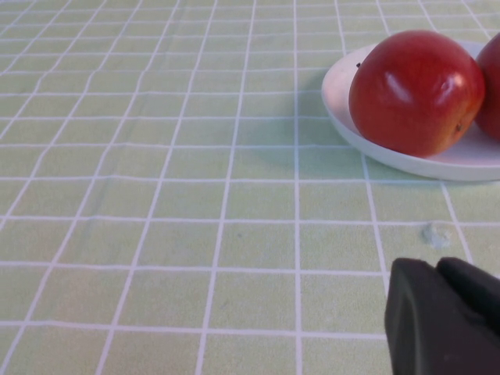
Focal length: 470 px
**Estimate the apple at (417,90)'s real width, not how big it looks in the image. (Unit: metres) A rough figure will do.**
0.08 m

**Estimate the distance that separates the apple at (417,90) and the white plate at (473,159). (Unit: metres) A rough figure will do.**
0.08 m

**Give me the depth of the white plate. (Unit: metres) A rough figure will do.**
0.33 m

